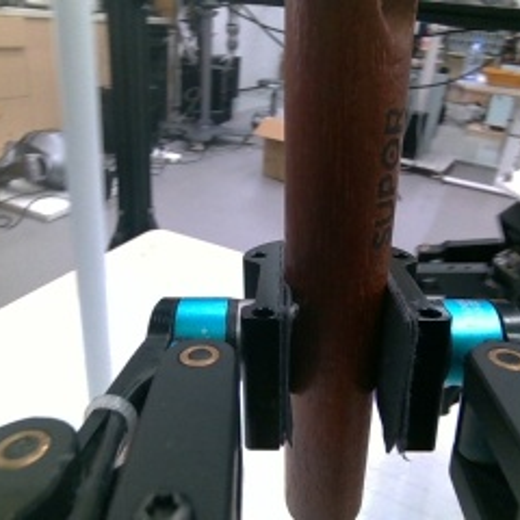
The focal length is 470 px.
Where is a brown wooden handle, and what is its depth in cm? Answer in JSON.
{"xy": [347, 37], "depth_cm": 7.1}
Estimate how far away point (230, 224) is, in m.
2.32
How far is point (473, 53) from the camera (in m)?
3.56
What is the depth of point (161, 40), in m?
3.35
